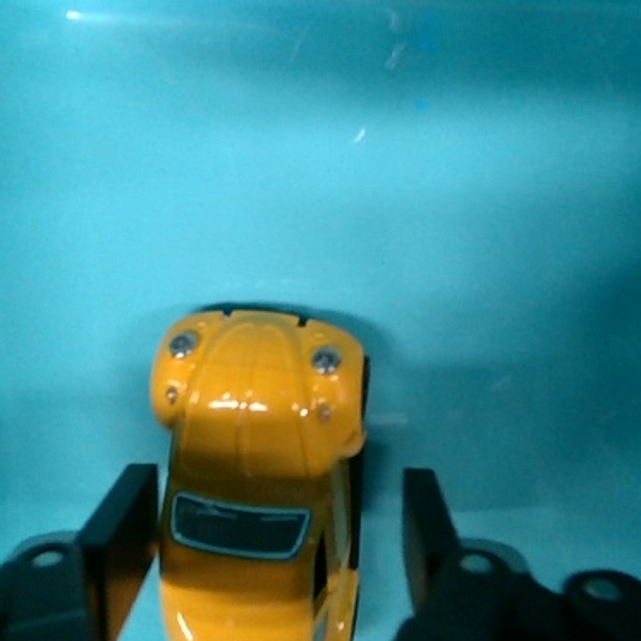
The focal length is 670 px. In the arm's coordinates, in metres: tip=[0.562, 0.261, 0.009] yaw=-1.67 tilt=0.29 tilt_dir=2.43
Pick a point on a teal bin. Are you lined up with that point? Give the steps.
Teal bin: at (516, 114)
Where the gripper would land: (279, 523)
Gap right in the image ≈ 0.050 m
Gap up in the image ≈ 0.098 m
Image right, in the arm's axes = (cos(yaw), sin(yaw)) = (cos(-1.67), sin(-1.67)) = (-0.099, -0.995)
Image up, in the arm's axes = (-sin(yaw), cos(yaw)) = (0.995, -0.099)
Move = gap right * image right + gap up * image up = 0.050 * (-0.099, -0.995) + 0.098 * (0.995, -0.099) = (0.093, -0.059) m
Target = tip + move = (0.562, 0.261) + (0.093, -0.059) = (0.655, 0.202) m
Distance to move = sqrt(0.093^2 + (-0.059)^2) = 0.110 m
Lined up (within 0.02 m)? 0.110 >= 0.02, so no
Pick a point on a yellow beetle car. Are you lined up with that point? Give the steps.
Yellow beetle car: at (256, 389)
Where the gripper would land: (279, 523)
Gap right in the image ≈ -0.003 m
Gap up in the image ≈ 0.040 m
Image right, in the arm's axes = (cos(yaw), sin(yaw)) = (cos(-1.67), sin(-1.67)) = (-0.099, -0.995)
Image up, in the arm's axes = (-sin(yaw), cos(yaw)) = (0.995, -0.099)
Move = gap right * image right + gap up * image up = -0.003 * (-0.099, -0.995) + 0.040 * (0.995, -0.099) = (0.040, -0.001) m
Target = tip + move = (0.562, 0.261) + (0.040, -0.001) = (0.602, 0.260) m
Distance to move = sqrt(0.040^2 + (-0.001)^2) = 0.040 m
Lined up (within 0.02 m)? 0.040 >= 0.02, so no
